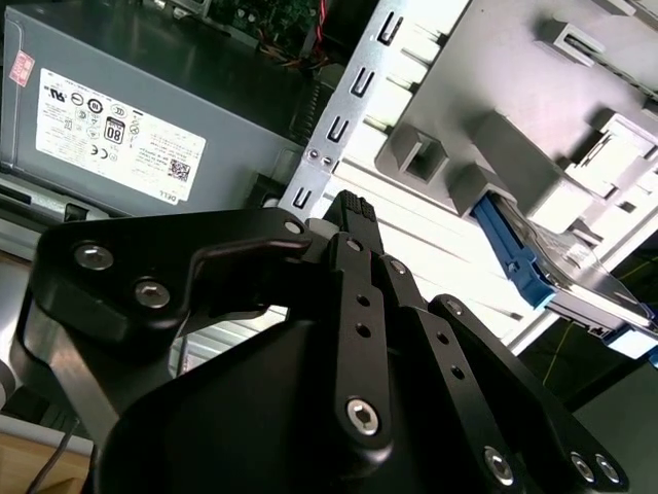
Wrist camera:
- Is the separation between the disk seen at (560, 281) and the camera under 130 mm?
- no
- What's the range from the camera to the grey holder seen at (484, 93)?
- The camera is 327 mm from the grey holder seen at (484, 93).
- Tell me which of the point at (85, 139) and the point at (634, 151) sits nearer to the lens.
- It looks like the point at (85, 139) is nearer.
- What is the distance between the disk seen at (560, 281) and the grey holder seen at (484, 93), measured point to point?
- Around 165 mm, point to point.
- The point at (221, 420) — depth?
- Close to 62 mm.
